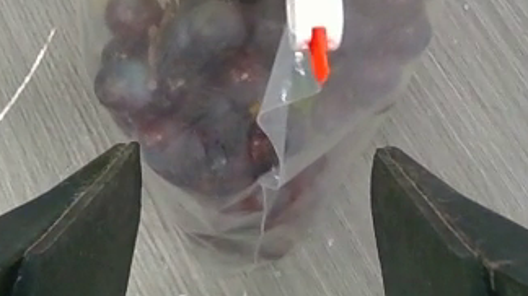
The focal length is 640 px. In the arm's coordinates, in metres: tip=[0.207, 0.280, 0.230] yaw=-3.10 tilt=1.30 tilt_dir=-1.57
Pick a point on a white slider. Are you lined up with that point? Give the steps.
White slider: pixel (313, 8)
Spot straight below the gripper: (206, 277)
Error right in the image ≈ 0.007 m
Error up in the image ≈ 0.020 m
Image right, in the arm's axes = (cos(yaw), sin(yaw)) = (cos(-3.10), sin(-3.10)) = (-0.999, -0.042)
Image up, in the arm's axes = (-sin(yaw), cos(yaw)) = (0.042, -0.999)
Move = error right * image right + error up * image up = 0.007 * (-0.999, -0.042) + 0.020 * (0.042, -0.999) = (-0.006, -0.020) m
Goal = tip + move = (0.207, 0.280) + (-0.006, -0.020) = (0.201, 0.260) m
Length of the move = sqrt((-0.006)^2 + (-0.020)^2) = 0.021 m
Lined up (within 0.02 m)? 0.021 >= 0.02, so no
